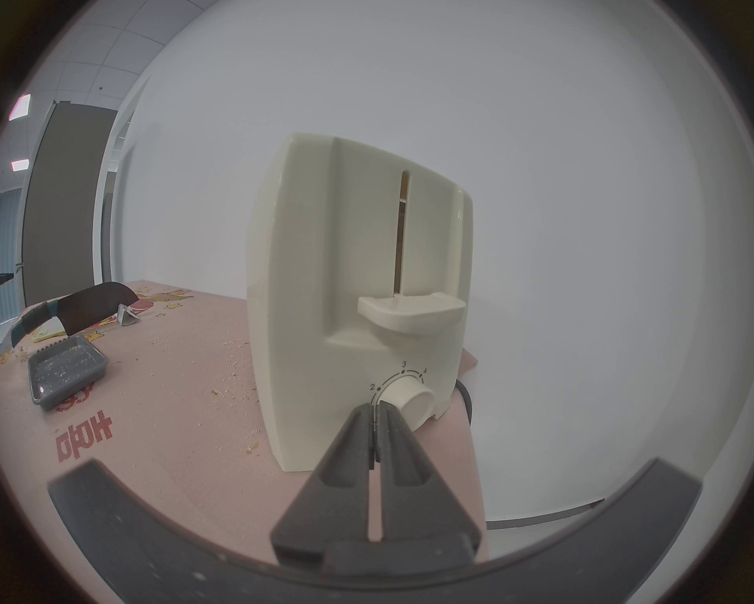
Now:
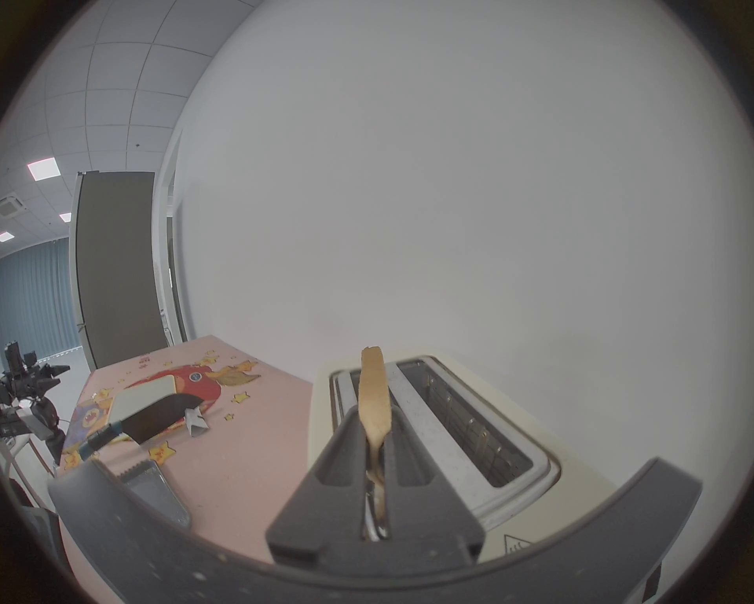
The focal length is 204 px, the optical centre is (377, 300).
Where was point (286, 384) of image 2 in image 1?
[218, 300]
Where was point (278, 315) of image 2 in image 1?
[220, 235]
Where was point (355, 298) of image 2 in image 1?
hidden
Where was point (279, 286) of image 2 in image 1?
[227, 207]
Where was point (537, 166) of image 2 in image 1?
[438, 124]
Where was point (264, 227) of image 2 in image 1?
[223, 157]
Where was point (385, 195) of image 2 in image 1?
[331, 134]
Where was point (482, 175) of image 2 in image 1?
[399, 126]
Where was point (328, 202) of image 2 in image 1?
[286, 137]
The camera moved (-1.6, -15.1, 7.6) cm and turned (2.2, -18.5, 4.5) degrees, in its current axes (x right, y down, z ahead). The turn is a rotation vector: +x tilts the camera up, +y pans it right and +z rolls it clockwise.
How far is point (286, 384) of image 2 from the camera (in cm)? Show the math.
In image 1: (218, 300)
Lens distortion: too large to triangulate
Estimated depth ≈ 42.2 cm
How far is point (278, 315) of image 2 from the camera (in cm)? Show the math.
In image 1: (220, 235)
Lens distortion: too large to triangulate
Estimated depth ≈ 44.4 cm
